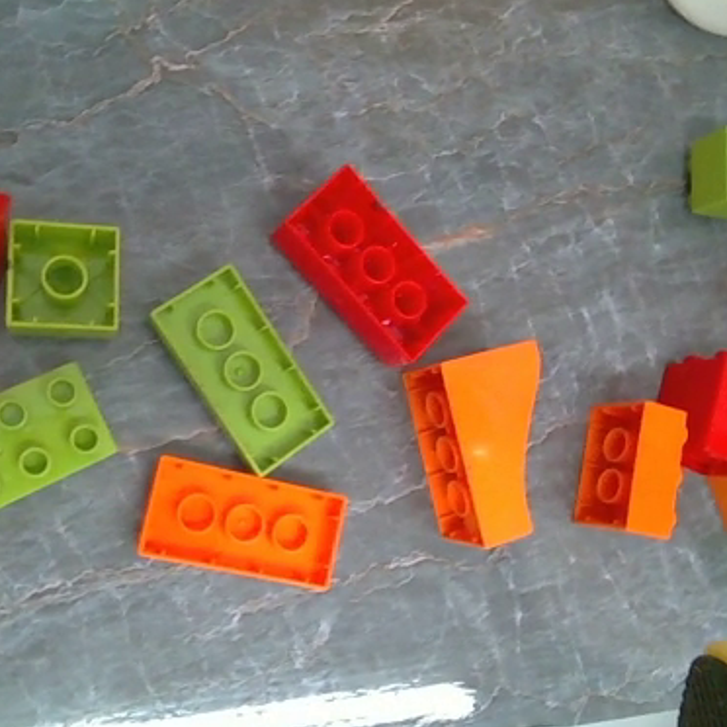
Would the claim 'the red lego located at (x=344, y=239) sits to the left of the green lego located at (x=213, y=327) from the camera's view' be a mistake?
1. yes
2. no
1
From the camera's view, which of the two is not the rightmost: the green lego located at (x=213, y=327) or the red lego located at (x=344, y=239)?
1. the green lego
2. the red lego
1
